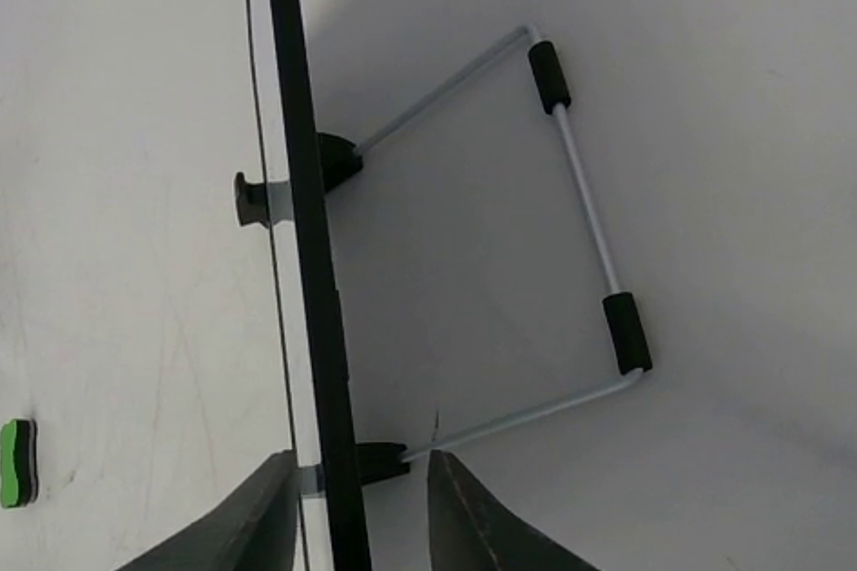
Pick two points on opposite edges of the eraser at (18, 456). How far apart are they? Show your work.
Physical size: about 7.2 cm
Opposite edges: (18, 419), (18, 506)
Size in pixels = 506 - 419 = 87 px
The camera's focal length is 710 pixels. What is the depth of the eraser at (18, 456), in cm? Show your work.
Depth = focal length * physical size / size in pixels = 710 * 7.2 / 87 = 58.8 cm
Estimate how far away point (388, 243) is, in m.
0.326
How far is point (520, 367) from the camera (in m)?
0.270
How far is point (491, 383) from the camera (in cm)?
27.8
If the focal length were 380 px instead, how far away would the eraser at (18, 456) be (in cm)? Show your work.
Depth = focal length * physical size / size in pixels = 380 * 7.2 / 87 = 31.4 cm
